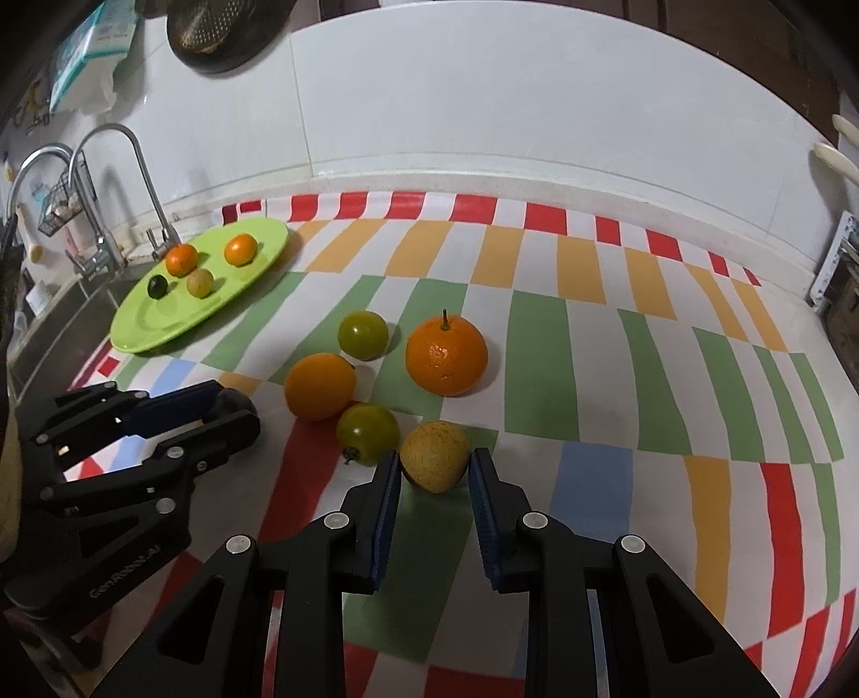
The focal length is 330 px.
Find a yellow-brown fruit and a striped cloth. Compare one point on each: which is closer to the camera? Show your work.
Yellow-brown fruit: pixel (435, 455), depth: about 11.3 cm
Striped cloth: pixel (591, 333), depth: about 19.7 cm
Depths: 11.3 < 19.7
Closer to the camera: yellow-brown fruit
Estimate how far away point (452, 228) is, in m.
0.299
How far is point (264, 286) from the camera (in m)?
0.255
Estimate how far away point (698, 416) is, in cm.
14.9
